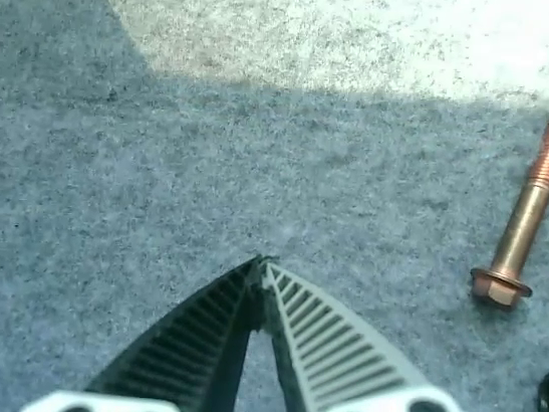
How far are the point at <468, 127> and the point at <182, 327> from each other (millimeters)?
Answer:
Roughly 135mm.
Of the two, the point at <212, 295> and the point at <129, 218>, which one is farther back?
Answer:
The more distant is the point at <129, 218>.
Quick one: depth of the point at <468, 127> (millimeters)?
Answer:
177mm from the camera.
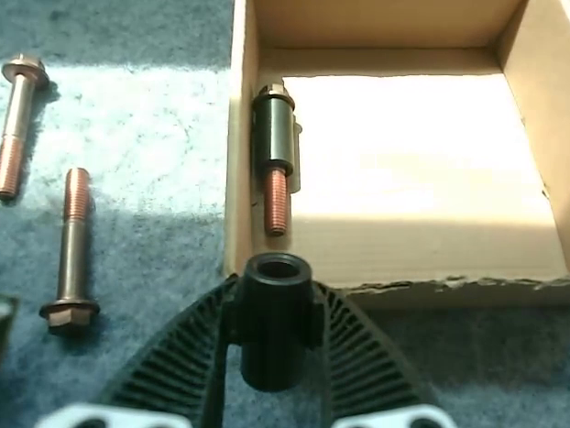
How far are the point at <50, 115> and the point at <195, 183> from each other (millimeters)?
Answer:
Roughly 84mm.
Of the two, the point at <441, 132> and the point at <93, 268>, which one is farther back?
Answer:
The more distant is the point at <441, 132>.
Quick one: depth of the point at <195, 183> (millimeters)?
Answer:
194mm from the camera.
